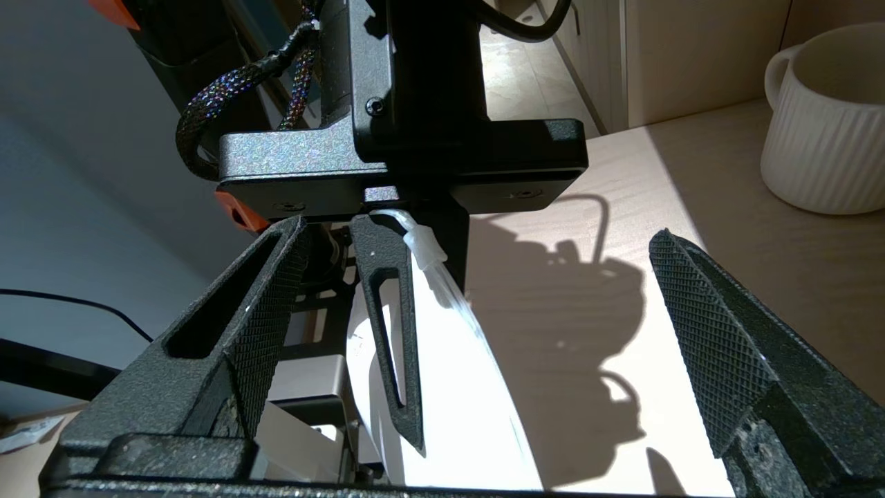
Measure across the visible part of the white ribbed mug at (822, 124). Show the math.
True span ≈ 12.4 cm
Edges: (822, 33), (822, 214)
Apparent span = 214 - 33 = 181 px
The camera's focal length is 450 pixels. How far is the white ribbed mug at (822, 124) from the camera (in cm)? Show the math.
Depth = focal length × true span / apparent span = 450 × 12.4 / 181 = 30.8 cm
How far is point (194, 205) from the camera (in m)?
0.992
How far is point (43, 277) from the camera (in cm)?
88.1
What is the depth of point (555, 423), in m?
0.284
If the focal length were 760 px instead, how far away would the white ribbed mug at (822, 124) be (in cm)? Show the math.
Depth = focal length × true span / apparent span = 760 × 12.4 / 181 = 52.1 cm
